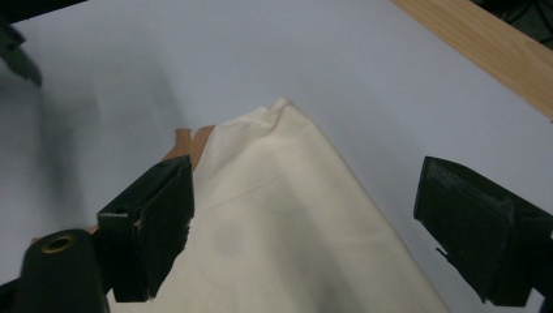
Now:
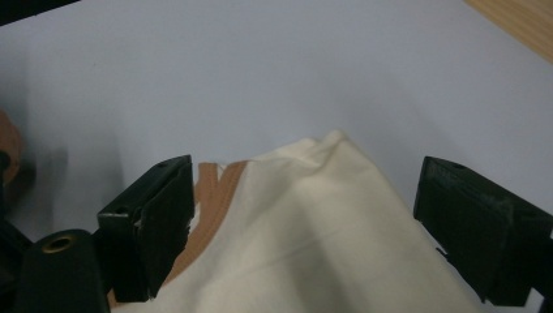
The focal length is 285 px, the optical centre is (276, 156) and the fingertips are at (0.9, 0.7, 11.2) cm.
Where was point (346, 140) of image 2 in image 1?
[291, 105]
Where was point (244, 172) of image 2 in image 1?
[212, 133]
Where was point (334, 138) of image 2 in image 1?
[281, 103]
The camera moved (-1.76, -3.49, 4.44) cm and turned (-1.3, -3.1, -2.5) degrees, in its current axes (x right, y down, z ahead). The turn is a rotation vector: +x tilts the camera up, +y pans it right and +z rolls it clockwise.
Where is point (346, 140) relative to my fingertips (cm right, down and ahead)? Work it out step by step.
In image 1: (291, 105)
Lens distortion: small
Corrected for the turn = (291, 105) rotated by (1.3, 3.1, 2.5) degrees = (309, 99)
Parallax in y = 99 - 140 = -41 px
Pixels from centre = 99 - 156 = -57 px
Depth = (focal length * move down - pixels from centre * move ahead) / parallax = (285 * (-3.49) - (-57) * 4.44) / (-41) = (-994.65 - (-253.08)) / (-41) = -741.57 / (-41) = 18.1 cm
Right of the camera = (x - centre x) * depth / focal length = (346 - 276) * 18.1 / 285 = 4.4 cm
Down from the camera = (y - centre y) * depth / focal length = (140 - 156) * 18.1 / 285 = -1.0 cm
From the fingertips = (right, down, depth) - fingertips = (4.4, -1.0, 18.1) - (0.9, 0.7, 11.2) = (3.5, -1.7, 6.9) cm
Between the fingers? no
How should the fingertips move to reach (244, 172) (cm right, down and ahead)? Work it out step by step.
In image 1: (212, 133)
Lens distortion: small
Corrected for the turn = (212, 133) rotated by (1.3, 3.1, 2.5) degrees = (229, 124)
Parallax in y = 124 - 172 = -48 px
Pixels from centre = 124 - 156 = -32 px
Depth = (focal length * move down - pixels from centre * move ahead) / parallax = (285 * (-3.49) - (-32) * 4.44) / (-48) = (-994.65 - (-142.08)) / (-48) = -852.57 / (-48) = 17.8 cm
Right of the camera = (x - centre x) * depth / focal length = (244 - 276) * 17.8 / 285 = -2.0 cm
Down from the camera = (y - centre y) * depth / focal length = (172 - 156) * 17.8 / 285 = 1.0 cm
From the fingertips = (right, down, depth) - fingertips = (-2.0, 1.0, 17.8) - (0.9, 0.7, 11.2) = (-2.9, 0.3, 6.6) cm
Between the fingers? no
